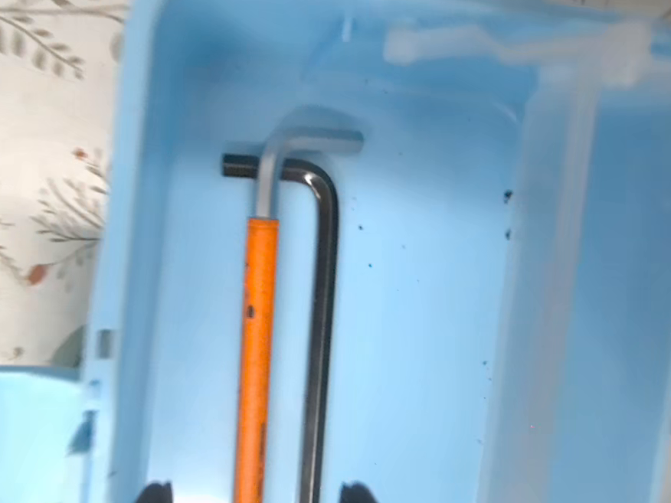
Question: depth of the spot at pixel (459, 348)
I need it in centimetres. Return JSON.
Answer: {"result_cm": 21.8}

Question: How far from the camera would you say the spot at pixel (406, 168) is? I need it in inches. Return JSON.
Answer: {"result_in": 8.1}

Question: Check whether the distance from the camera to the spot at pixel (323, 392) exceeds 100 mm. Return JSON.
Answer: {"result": true}

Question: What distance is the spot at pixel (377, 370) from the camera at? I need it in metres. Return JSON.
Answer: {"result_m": 0.210}

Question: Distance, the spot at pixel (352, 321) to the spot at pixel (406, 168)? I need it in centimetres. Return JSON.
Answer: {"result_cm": 6.0}

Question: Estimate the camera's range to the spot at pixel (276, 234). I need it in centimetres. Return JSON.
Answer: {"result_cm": 18.3}

